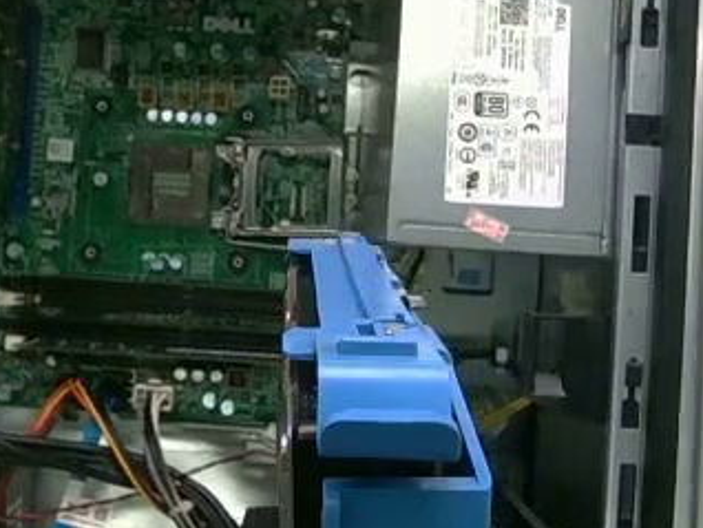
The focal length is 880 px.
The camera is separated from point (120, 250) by 0.44 m.
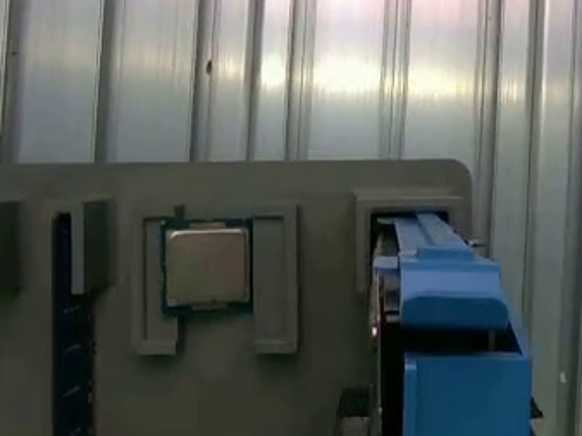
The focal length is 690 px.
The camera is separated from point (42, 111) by 0.30 m.
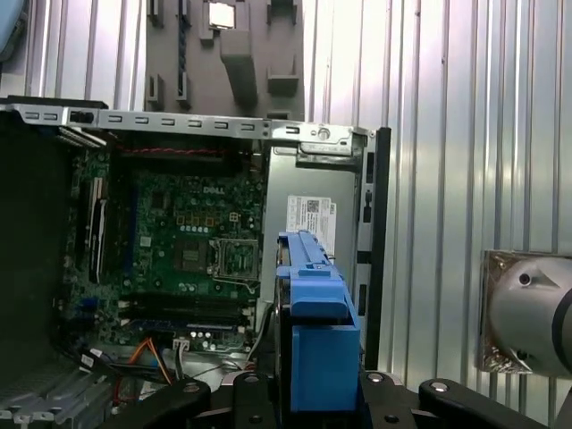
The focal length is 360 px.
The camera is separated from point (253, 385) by 0.11 m.
